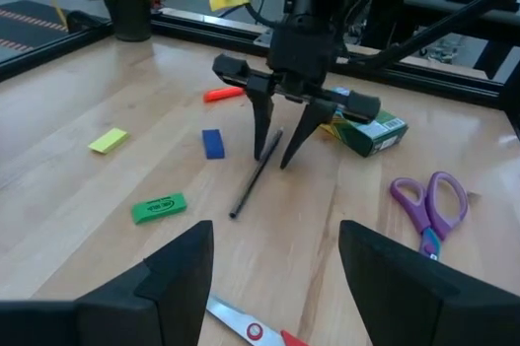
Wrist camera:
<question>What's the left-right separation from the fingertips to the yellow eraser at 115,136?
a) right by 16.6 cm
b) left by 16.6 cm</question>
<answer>b)</answer>
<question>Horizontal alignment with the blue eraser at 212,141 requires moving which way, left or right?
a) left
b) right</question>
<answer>a)</answer>
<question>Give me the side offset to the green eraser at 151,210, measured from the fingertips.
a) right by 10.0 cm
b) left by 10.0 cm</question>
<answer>b)</answer>
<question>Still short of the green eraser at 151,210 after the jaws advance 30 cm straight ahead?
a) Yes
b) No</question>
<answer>b)</answer>
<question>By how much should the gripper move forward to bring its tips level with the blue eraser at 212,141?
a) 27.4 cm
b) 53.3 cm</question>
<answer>a)</answer>
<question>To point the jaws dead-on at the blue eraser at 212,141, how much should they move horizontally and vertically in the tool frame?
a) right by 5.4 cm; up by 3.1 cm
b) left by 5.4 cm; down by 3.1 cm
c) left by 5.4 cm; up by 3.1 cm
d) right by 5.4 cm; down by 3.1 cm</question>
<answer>b)</answer>
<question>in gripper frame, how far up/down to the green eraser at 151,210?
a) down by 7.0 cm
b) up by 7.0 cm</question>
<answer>a)</answer>
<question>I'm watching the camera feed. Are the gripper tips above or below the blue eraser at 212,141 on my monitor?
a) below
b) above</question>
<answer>a)</answer>
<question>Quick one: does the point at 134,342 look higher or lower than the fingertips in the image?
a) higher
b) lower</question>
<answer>b)</answer>
